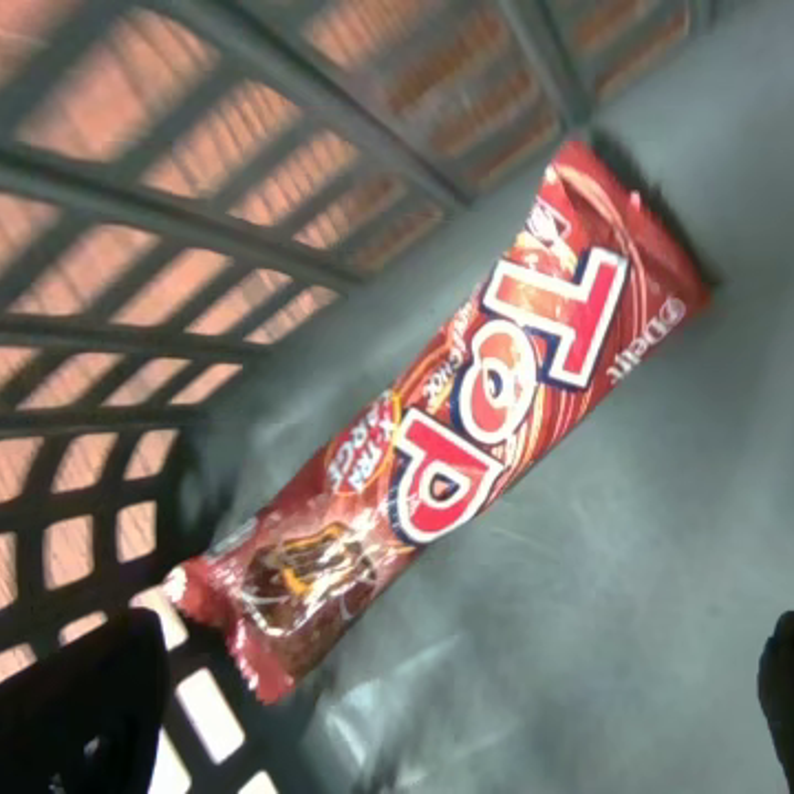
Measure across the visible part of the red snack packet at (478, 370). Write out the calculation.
Actual size ≈ 17.3 cm
Edges: (211, 622), (646, 213)
Apparent size = √((646 − 211)² + (622 − 213)²) = 597 px
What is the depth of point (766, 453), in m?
0.185
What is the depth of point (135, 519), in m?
0.215
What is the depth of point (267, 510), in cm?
20.8
